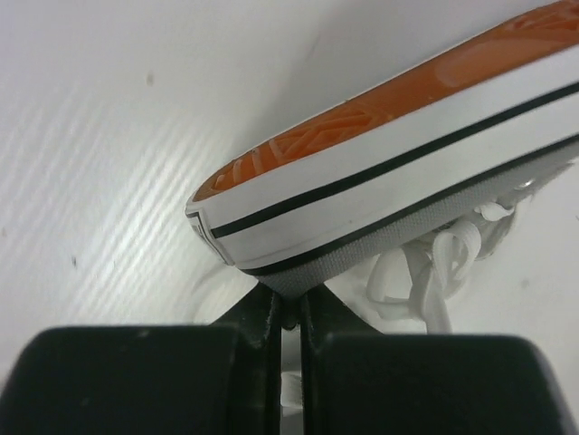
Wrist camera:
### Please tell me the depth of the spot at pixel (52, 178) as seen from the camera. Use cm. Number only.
14.9

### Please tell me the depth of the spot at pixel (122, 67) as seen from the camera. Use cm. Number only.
14.3

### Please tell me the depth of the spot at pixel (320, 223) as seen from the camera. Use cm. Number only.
10.0

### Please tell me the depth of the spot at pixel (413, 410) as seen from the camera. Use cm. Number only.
3.0

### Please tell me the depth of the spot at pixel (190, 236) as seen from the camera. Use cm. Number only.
16.5

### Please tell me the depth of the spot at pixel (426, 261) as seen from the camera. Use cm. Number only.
14.9

